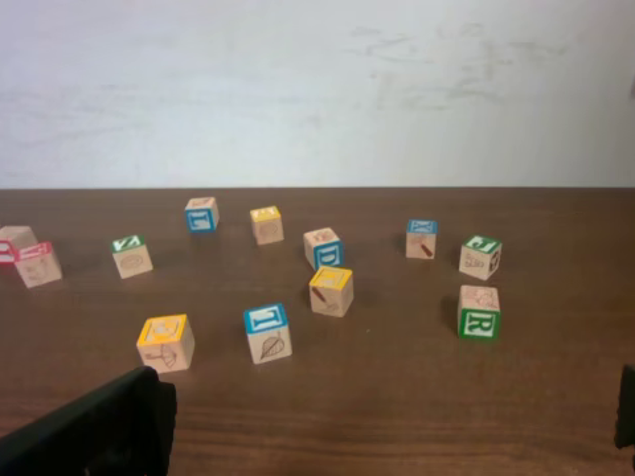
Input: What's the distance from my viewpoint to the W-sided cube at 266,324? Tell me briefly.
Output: The W-sided cube at 266,324 lies at roughly 319 millimetres from the camera.
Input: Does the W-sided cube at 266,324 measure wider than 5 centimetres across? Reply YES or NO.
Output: NO
